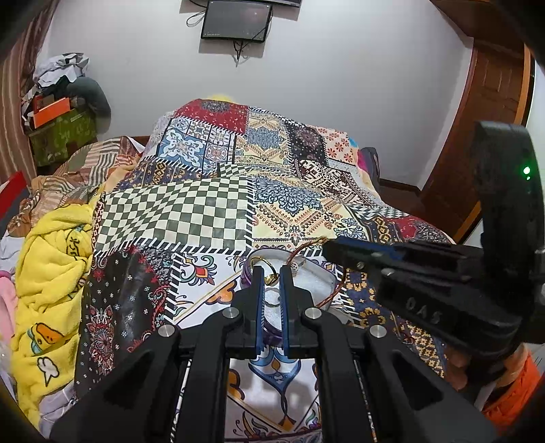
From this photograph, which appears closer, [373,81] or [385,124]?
[373,81]

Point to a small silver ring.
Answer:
(295, 268)

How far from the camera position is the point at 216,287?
20.5 centimetres

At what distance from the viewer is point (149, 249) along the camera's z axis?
0.214m

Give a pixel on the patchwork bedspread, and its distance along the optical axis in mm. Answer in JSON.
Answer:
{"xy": [211, 211], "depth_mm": 270}

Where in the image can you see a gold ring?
[264,268]

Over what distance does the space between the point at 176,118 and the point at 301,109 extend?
1067 mm

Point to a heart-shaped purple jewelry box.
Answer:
(307, 283)

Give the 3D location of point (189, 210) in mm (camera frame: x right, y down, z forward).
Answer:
(-110, -13, 259)

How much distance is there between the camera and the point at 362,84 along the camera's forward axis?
1.212m

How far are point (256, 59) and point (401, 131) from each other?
134.9 cm

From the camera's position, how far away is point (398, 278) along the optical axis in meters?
0.085

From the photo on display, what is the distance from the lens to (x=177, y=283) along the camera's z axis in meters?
0.201

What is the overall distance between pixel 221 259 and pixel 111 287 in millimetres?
147

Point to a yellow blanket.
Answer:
[51,259]

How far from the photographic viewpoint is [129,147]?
72.0 cm

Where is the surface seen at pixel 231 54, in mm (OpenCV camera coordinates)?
(-266, -1053, 1009)

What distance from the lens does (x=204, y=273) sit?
212 mm

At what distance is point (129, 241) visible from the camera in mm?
214

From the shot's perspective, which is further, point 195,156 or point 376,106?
point 376,106

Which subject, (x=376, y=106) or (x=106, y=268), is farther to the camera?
(x=376, y=106)

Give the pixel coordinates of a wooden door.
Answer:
(493, 85)

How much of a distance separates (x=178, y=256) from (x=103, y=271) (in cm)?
11.5
